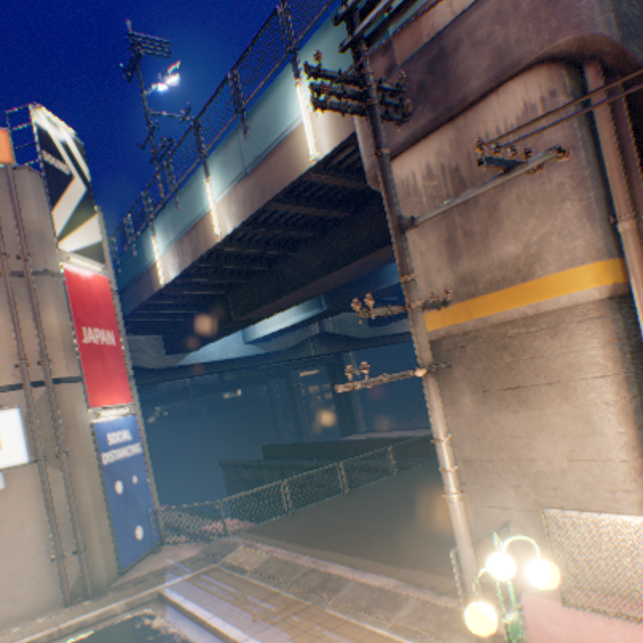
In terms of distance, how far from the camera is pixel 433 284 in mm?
9207

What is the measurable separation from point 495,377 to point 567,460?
5.24ft

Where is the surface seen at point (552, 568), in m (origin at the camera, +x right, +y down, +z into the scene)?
(2.18, 2.36, 4.83)

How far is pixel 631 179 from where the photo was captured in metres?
7.81

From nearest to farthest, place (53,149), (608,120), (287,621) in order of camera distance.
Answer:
(608,120) < (287,621) < (53,149)

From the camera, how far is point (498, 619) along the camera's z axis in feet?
24.6

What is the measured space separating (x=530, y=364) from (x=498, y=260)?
1649 millimetres

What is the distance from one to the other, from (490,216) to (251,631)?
8.26 meters

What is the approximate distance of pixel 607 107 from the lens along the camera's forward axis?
7.57m

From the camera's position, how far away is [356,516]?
14.8m

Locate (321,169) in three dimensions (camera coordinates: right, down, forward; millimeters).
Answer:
(-66, -3775, 13549)

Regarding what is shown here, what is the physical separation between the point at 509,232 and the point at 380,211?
7.97 meters

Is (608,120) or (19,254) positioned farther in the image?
(19,254)

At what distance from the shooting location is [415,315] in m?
7.33

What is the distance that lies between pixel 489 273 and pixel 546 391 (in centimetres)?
199

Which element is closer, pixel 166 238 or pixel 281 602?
pixel 281 602

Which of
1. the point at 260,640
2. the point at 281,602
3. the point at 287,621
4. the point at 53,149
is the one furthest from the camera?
the point at 53,149

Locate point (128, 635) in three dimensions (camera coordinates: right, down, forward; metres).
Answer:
(-4.11, 6.69, 9.86)

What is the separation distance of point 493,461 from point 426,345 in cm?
274

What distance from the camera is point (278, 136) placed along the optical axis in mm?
13510

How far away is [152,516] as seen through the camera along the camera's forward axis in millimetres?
15686

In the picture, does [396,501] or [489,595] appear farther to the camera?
[396,501]

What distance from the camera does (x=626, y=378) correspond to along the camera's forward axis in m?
7.24
